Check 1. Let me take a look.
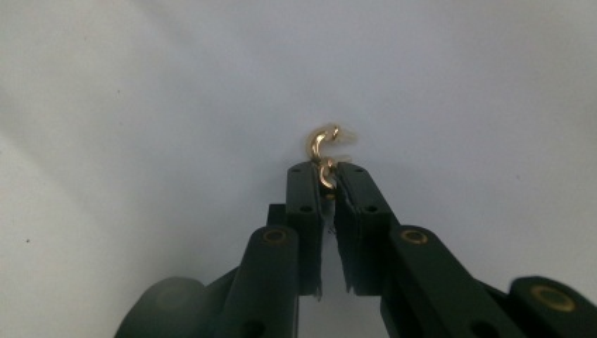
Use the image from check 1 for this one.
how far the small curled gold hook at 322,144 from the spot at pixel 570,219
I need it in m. It comes to 0.093 m.
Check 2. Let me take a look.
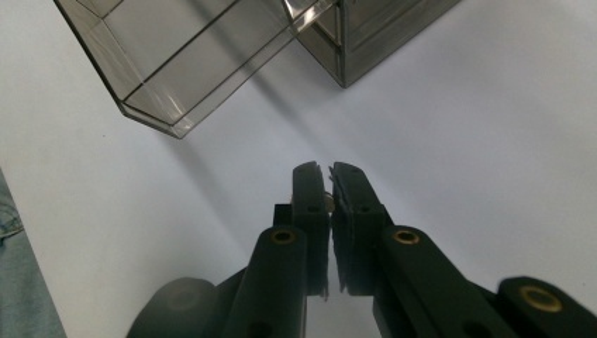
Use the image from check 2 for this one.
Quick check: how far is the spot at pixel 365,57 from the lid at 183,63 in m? About 0.100 m apart.
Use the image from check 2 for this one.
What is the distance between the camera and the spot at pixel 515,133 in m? The depth is 0.161 m.
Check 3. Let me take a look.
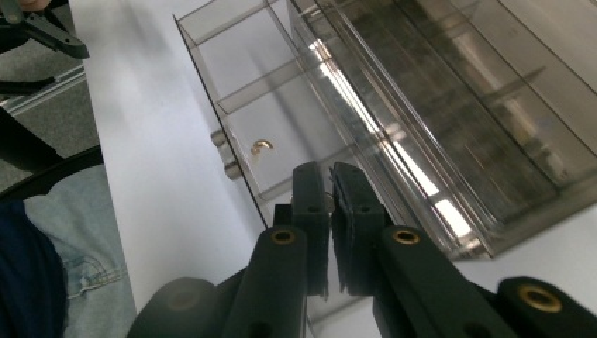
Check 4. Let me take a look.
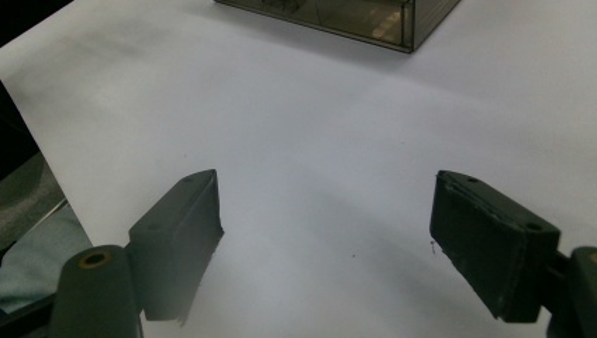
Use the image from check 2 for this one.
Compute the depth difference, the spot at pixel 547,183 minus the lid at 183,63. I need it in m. By about 0.052 m.
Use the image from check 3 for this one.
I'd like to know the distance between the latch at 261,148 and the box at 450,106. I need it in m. About 0.165 m apart.
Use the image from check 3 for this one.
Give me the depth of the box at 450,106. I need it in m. It's 0.159 m away.
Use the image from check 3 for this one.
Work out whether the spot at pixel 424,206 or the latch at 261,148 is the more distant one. It's the latch at 261,148.
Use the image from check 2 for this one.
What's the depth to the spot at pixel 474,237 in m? That's 0.155 m.
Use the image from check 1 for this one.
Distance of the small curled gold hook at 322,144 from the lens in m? Roughly 0.109 m.
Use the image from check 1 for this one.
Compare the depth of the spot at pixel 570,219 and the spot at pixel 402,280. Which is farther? The spot at pixel 570,219, by depth.
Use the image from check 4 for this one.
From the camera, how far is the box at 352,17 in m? 0.211 m from the camera.
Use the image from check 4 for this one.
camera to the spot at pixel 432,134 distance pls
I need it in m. About 0.164 m.
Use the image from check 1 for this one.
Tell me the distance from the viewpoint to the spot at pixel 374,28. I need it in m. It's about 0.104 m away.
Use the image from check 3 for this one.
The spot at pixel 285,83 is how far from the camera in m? Roughly 0.297 m from the viewpoint.
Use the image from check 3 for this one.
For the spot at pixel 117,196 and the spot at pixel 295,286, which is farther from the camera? The spot at pixel 117,196.
